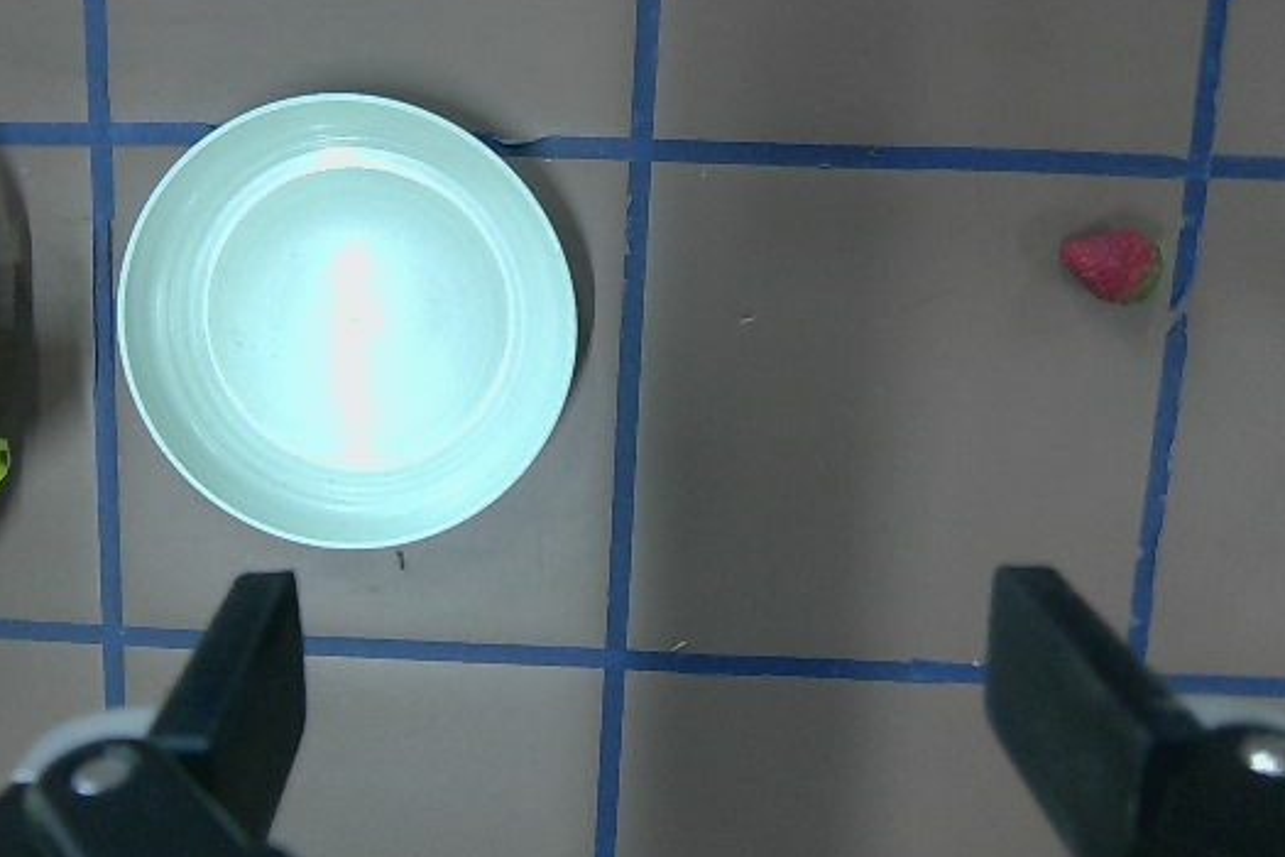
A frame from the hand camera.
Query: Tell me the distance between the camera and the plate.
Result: 51.1 cm.
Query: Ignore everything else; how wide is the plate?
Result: 20.0 cm.
